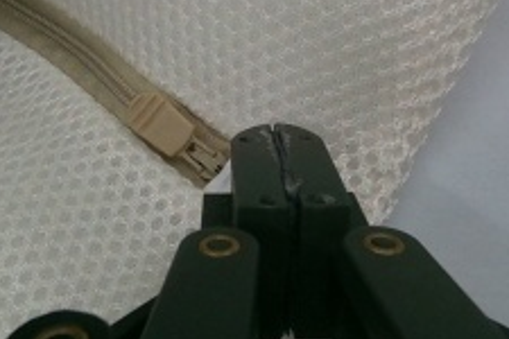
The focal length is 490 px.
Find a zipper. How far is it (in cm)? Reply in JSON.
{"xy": [186, 141], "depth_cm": 10.2}
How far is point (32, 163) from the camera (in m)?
0.110
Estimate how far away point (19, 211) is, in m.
0.098
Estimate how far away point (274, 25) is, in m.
0.096
